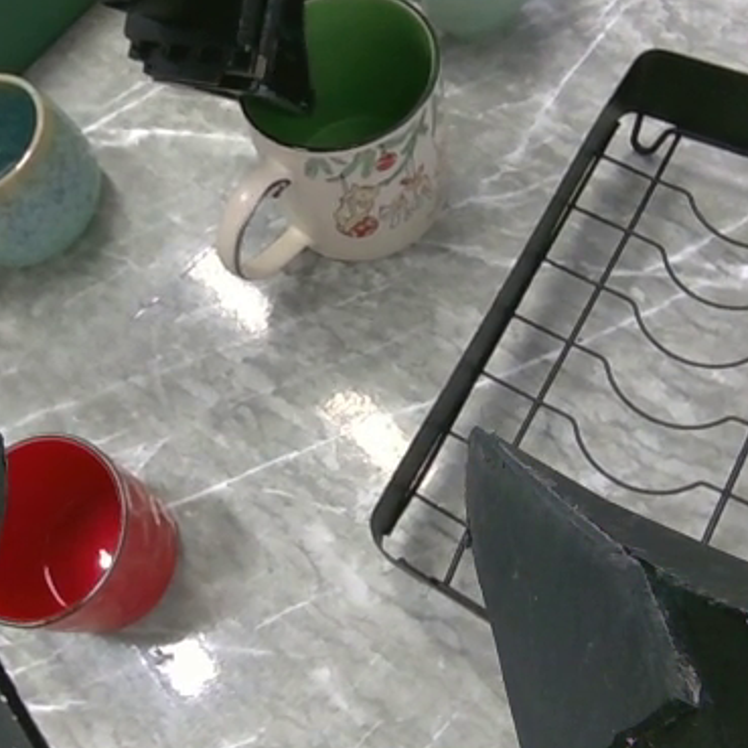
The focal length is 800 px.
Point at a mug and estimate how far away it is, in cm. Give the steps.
Location: (349, 169)
Opposite edges: (253, 135), (437, 130)
Apparent size = sqrt((437 - 253)**2 + (135 - 130)**2) = 184 px
Real size ~ 9.1 cm
Distance from the camera = focal length * real size / apparent size = 800 * 9.1 / 184 = 39.6 cm
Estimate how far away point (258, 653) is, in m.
0.400
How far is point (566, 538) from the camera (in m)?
0.098
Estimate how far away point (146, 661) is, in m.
0.411
